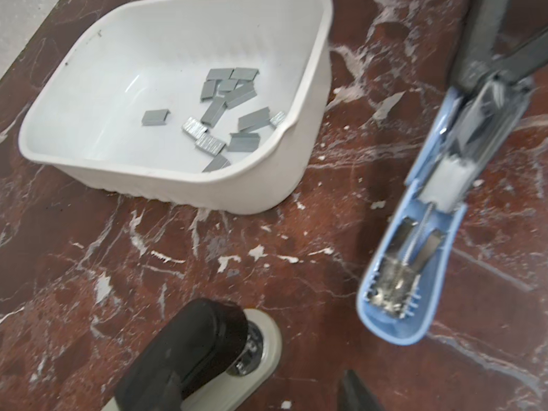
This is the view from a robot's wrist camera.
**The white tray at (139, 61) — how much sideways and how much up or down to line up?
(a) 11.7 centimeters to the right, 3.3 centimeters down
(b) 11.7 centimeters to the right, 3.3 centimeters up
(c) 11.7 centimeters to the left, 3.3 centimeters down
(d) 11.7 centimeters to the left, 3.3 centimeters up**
(d)

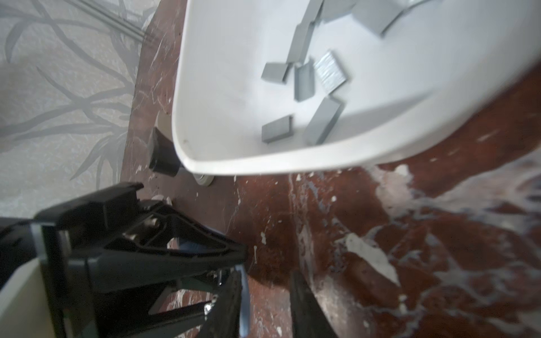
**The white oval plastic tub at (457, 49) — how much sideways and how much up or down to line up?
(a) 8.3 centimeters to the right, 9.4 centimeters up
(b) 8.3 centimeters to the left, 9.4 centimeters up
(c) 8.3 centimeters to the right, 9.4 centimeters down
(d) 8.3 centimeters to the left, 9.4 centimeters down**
(a)

